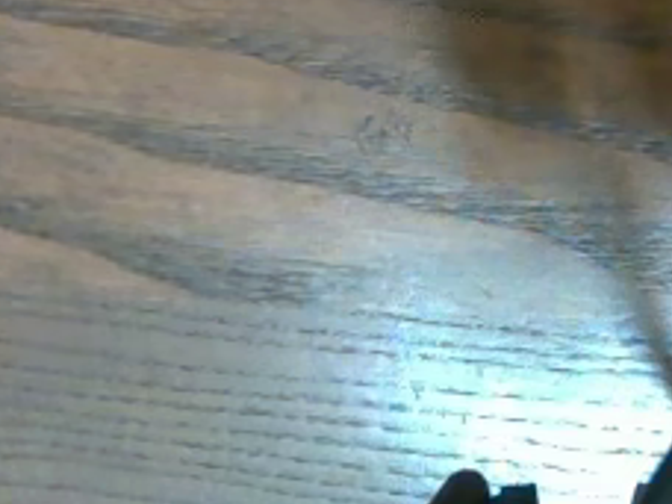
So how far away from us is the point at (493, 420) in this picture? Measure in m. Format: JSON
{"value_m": 0.145}
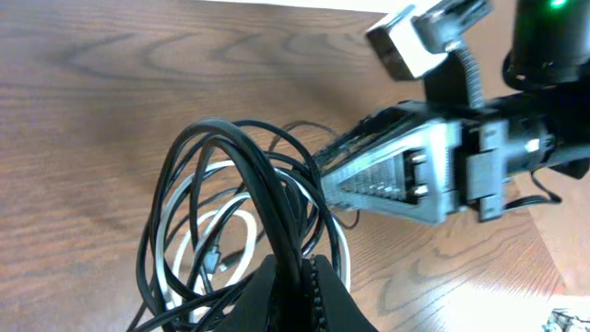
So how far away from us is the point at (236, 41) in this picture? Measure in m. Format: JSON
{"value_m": 0.490}
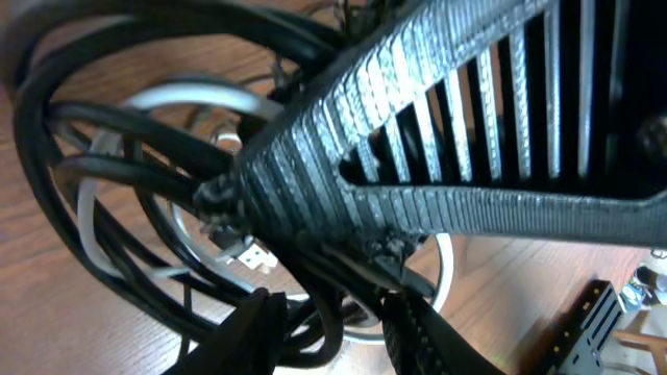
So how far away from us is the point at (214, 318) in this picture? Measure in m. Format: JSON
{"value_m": 0.265}
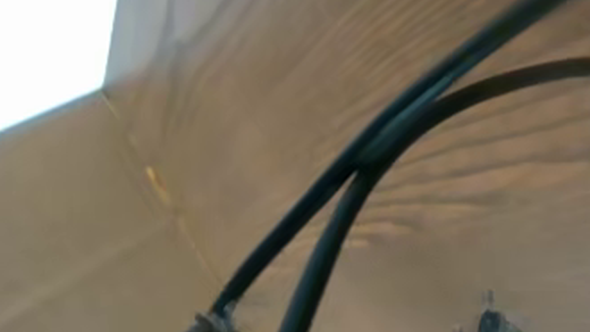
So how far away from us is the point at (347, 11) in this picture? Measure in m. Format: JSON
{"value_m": 0.343}
